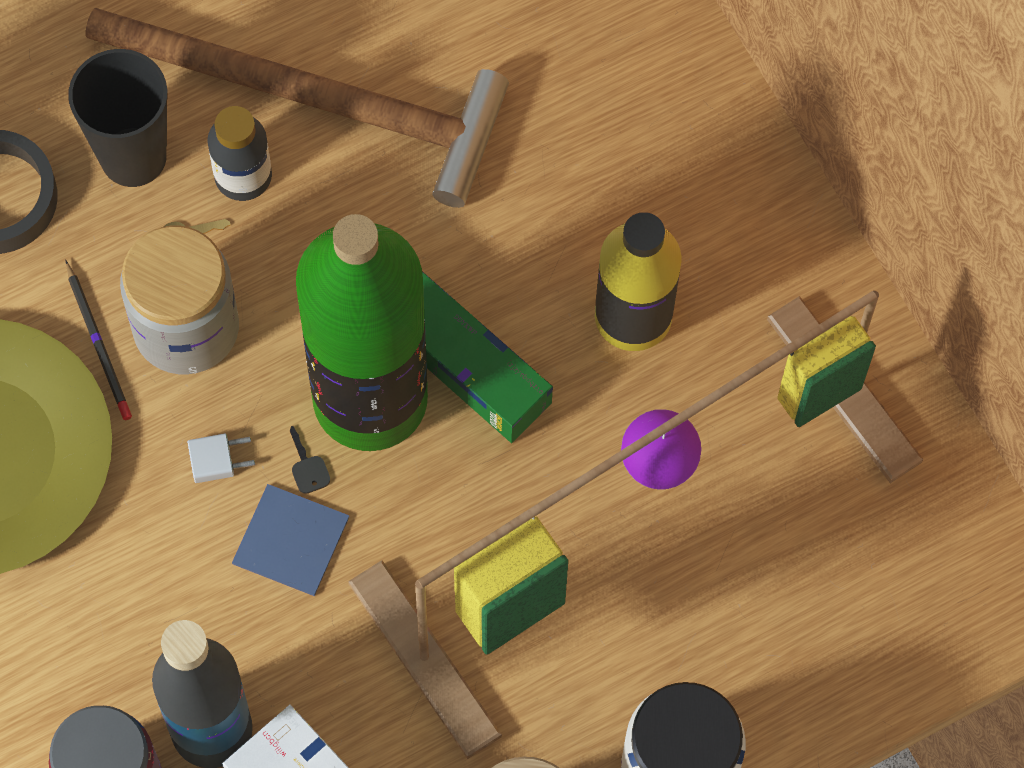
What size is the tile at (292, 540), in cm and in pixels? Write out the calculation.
Actual size ≈ 6.7 cm
Opposite edges: (249, 523), (331, 556)
Size in the image = √((331 - 249)² + (556 - 523)²) = 88 px
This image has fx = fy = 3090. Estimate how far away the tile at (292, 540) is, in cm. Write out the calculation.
Distance = focal length · actual size / size in the image = 3090 · 6.7 / 88 = 235.3 cm
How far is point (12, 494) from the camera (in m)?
2.32
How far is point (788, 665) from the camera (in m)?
2.28
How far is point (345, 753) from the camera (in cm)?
225.6
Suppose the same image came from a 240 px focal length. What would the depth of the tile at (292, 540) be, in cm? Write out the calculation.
Distance = focal length · actual size / size in the image = 240 · 6.7 / 88 = 18.3 cm
